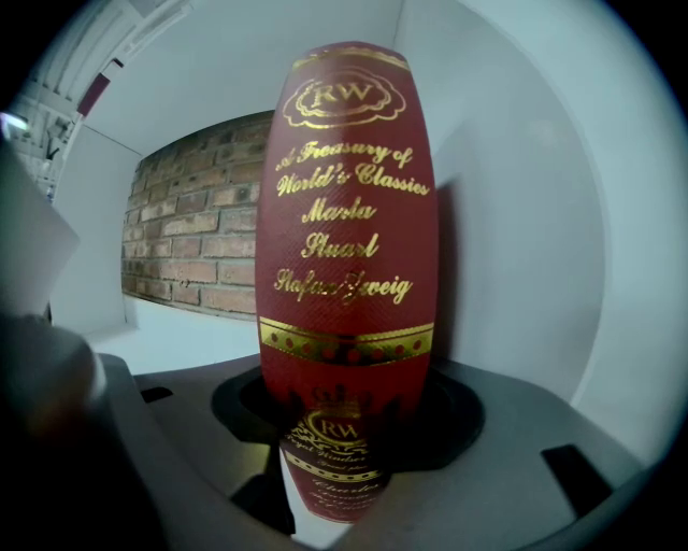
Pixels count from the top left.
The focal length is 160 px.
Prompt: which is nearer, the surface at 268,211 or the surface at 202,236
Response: the surface at 268,211

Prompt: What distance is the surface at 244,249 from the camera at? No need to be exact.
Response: around 31 cm

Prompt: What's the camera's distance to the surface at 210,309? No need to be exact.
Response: around 32 cm

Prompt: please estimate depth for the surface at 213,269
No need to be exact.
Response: around 31 cm

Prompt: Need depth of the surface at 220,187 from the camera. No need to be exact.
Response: around 30 cm

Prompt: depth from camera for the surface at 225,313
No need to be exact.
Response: around 32 cm

